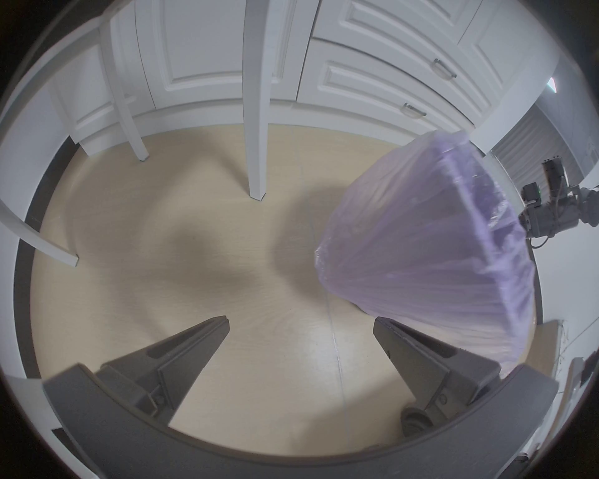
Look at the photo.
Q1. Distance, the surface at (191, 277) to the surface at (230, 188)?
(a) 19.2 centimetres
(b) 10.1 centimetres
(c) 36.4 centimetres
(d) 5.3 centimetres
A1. a

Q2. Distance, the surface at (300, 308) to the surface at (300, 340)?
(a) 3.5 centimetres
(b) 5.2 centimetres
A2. b

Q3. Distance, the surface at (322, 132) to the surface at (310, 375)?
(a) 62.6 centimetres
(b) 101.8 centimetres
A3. a

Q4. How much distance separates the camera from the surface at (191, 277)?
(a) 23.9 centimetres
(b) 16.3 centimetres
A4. a

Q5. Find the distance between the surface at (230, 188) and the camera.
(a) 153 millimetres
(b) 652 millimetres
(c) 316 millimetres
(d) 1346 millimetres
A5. c

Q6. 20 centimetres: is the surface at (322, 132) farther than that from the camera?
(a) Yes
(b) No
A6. a

